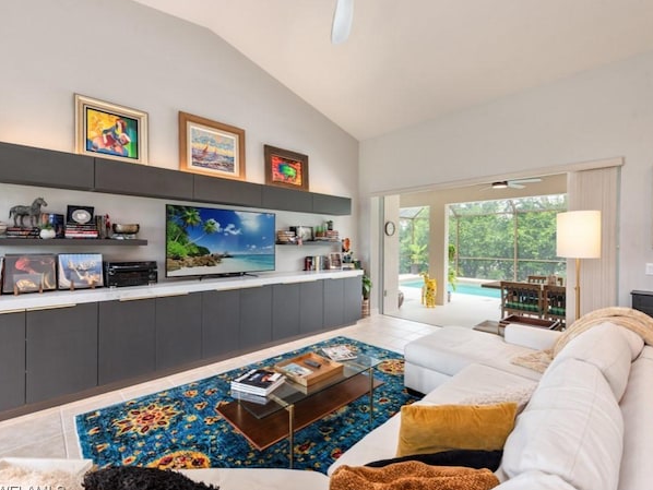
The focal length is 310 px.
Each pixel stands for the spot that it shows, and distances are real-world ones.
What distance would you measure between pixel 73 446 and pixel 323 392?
162 centimetres

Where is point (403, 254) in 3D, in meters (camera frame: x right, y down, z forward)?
(2.21, 0.28, 8.90)

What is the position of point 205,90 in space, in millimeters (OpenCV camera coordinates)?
(-1411, -1816, 3670)

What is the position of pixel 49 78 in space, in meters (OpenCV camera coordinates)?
(-2.41, -1.46, 2.75)

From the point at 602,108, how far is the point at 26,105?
5304 mm

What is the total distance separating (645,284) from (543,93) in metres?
2.22

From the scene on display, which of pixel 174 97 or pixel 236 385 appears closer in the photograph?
pixel 236 385

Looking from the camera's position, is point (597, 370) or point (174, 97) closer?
point (597, 370)

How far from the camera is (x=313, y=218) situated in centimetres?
486

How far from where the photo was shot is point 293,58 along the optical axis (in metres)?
3.85

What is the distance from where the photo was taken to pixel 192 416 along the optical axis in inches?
91.6

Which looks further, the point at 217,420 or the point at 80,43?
the point at 80,43

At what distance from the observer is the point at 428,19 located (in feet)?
9.78

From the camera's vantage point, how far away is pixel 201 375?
9.97 ft

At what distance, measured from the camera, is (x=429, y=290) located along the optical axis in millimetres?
6315

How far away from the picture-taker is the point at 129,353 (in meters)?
2.76

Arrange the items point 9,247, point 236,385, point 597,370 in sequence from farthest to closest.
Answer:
point 9,247
point 236,385
point 597,370

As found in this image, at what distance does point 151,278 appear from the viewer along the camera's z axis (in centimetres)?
306

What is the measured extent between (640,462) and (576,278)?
303cm

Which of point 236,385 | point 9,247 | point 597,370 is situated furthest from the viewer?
point 9,247

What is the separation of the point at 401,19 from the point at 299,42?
1.17m

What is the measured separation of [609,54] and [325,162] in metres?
3.44

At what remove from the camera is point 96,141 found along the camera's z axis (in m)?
2.94
